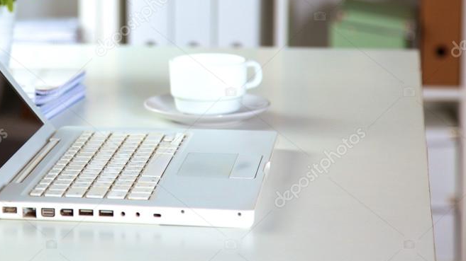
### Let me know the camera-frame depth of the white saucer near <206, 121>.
The depth is 5.3 feet.

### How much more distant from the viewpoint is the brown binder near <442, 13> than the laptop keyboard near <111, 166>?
About 4.1 feet further away.

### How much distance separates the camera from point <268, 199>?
That's 4.5 feet.

